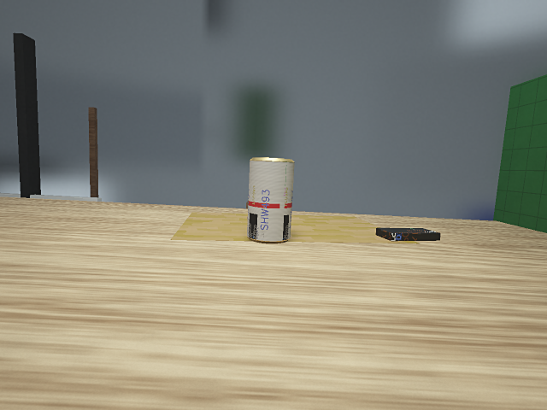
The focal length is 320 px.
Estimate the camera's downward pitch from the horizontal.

7°

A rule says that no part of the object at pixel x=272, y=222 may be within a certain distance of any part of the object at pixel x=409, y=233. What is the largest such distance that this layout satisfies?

16.5 centimeters

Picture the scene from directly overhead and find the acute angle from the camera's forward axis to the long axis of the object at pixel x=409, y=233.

76°

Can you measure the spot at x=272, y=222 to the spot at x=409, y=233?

23.6 centimeters

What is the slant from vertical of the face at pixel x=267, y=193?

0°

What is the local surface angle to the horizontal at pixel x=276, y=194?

90°

